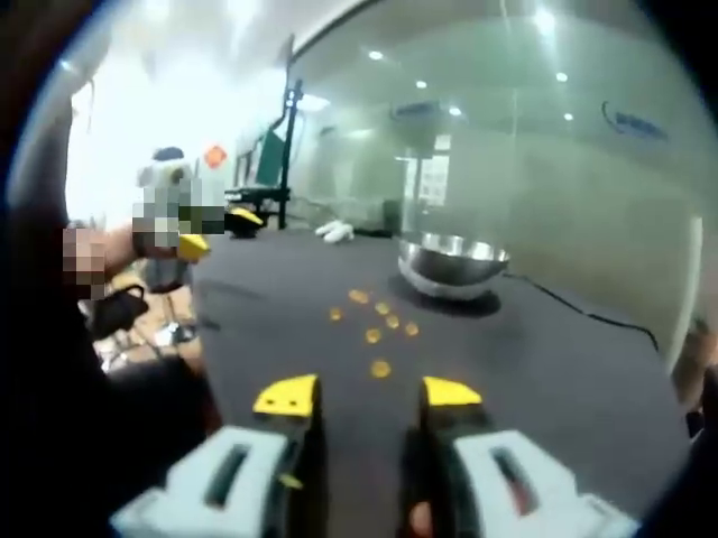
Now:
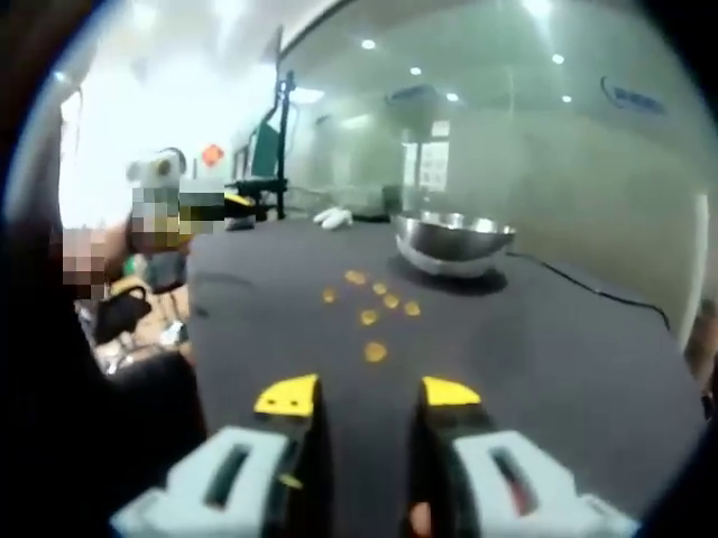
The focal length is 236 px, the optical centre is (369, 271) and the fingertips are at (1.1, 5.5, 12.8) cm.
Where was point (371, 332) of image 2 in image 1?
[375, 350]
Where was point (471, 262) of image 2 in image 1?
[468, 287]
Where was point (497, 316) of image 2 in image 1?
[491, 338]
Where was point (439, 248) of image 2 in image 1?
[438, 272]
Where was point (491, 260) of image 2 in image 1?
[487, 284]
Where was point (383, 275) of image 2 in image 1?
[385, 294]
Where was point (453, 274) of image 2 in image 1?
[451, 296]
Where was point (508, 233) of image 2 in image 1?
[504, 260]
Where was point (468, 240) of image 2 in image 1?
[465, 267]
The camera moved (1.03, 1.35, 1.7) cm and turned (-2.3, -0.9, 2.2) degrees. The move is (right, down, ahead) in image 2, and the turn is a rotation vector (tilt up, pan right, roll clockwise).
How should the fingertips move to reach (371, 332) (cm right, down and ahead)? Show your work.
In image 1: (375, 350)
Lens distortion: small
Without the rotation = (375, 350) rotated by (2.3, 0.9, -2.2) degrees = (381, 339)
Disparity in x = 381 - 371 = 10 px
Pixels from centre = 381 - 369 = 12 px
Depth = (focal length * move right - pixels from centre * move ahead) / disparity = (236 * 1.03 - 12 * 1.7) / 10 = (243.08 - 20.4) / 10 = 222.68 / 10 = 22.3 cm
Right of the camera ≈ 0.3 cm
Down from the camera ≈ 6.0 cm
Offset = (right, down, depth) - fingertips = (0.3, 6.0, 22.3) - (1.1, 5.5, 12.8) = (-0.8, 0.5, 9.5) cm
Would the fingertips close on that exact spot? no
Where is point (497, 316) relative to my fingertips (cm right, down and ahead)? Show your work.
In image 1: (491, 338)
Lens distortion: too large to triangulate
Depth by eye ≈ 24.6 cm
Right of the camera ≈ 15.1 cm
Down from the camera ≈ 5.4 cm
Offset = (right, down, depth) - fingertips = (15.1, 5.4, 24.6) - (1.1, 5.5, 12.8) = (14.0, -0.1, 11.8) cm
Would the fingertips close on that exact spot? no
